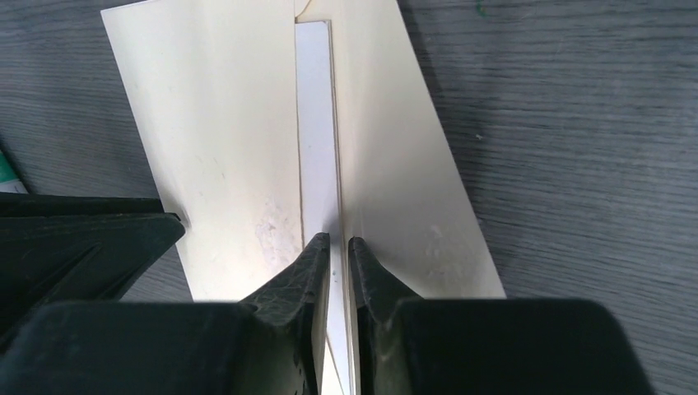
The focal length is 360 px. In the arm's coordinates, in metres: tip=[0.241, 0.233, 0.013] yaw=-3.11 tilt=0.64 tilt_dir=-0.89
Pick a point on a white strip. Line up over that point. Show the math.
White strip: at (317, 124)
Going straight down, the gripper lands at: (339, 242)
Gap right in the picture ≈ -0.006 m
Gap up in the picture ≈ 0.050 m
Picture right, in the arm's axes = (cos(yaw), sin(yaw)) = (cos(-3.11), sin(-3.11)) = (-1.000, -0.032)
Picture up, in the arm's axes = (-sin(yaw), cos(yaw)) = (0.032, -1.000)
Move = gap right × picture right + gap up × picture up = -0.006 × (-1.000, -0.032) + 0.050 × (0.032, -1.000) = (0.008, -0.050) m
Target = tip + move = (0.241, 0.233) + (0.008, -0.050) = (0.249, 0.183) m
Length of the move = √(0.008² + (-0.050)²) = 0.051 m
Lined up before moving (within 0.02 m)? 0.051 ≥ 0.02, so no
